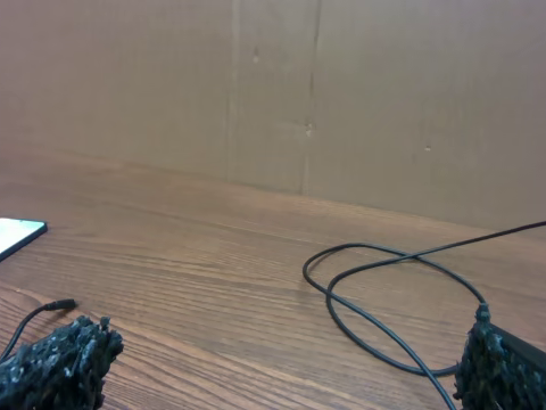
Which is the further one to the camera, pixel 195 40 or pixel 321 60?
pixel 195 40

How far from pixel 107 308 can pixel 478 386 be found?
36.8 cm

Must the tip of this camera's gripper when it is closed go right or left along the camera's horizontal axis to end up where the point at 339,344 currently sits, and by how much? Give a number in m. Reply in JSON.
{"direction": "right", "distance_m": 0.059}

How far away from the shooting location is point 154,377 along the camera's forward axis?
1.004 ft

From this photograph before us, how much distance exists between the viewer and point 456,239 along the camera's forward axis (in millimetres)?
536

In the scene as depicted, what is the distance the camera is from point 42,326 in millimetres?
353

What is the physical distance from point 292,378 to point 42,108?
0.79m

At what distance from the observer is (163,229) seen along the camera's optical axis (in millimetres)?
529

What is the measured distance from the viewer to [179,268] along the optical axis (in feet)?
1.46

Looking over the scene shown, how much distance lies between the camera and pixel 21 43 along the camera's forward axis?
0.76 m

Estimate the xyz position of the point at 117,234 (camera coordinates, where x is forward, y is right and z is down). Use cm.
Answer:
(51.1, -21.1, 3.9)

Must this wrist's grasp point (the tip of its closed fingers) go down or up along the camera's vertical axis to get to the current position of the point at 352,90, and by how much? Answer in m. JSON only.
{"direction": "up", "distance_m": 0.214}

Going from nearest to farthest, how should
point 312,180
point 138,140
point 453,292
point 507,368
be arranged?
1. point 507,368
2. point 453,292
3. point 312,180
4. point 138,140

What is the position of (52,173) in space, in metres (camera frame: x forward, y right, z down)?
(0.702, -0.409, -0.058)

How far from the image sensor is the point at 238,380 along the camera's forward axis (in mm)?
306

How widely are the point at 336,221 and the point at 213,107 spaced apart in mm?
300

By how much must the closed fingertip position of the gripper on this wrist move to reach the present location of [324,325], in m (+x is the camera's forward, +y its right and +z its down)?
(0.271, 0.048, 0.085)

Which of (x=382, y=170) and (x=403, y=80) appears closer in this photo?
(x=403, y=80)

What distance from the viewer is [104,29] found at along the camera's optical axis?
2.248ft

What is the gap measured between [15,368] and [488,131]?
1.971ft

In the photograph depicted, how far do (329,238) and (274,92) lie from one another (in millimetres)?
265

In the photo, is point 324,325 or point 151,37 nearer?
point 324,325

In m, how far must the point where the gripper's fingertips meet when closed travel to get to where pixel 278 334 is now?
0.27

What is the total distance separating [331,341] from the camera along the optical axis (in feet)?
1.14

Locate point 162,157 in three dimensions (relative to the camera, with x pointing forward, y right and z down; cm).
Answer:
(74.1, -21.8, -9.4)

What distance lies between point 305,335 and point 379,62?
1.344 feet

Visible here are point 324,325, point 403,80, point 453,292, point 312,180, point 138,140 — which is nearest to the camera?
point 324,325
